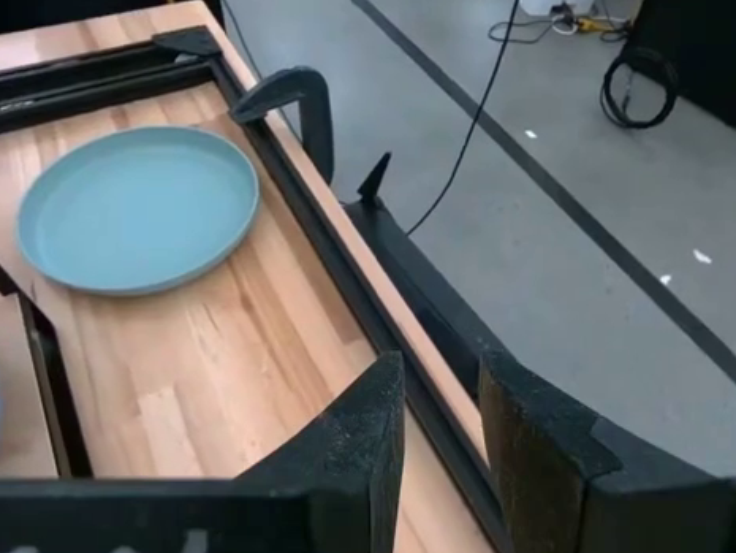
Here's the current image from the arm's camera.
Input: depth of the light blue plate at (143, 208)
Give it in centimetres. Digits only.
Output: 44.4
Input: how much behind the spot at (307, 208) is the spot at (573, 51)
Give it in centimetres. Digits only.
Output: 179.7
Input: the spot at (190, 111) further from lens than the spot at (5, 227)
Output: Yes
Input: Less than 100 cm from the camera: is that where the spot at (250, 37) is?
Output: No
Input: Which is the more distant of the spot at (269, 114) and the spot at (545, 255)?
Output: spot at (545, 255)
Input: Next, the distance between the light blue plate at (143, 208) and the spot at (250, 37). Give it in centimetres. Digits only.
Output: 204.5
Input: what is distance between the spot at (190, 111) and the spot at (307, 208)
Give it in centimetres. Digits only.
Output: 19.3
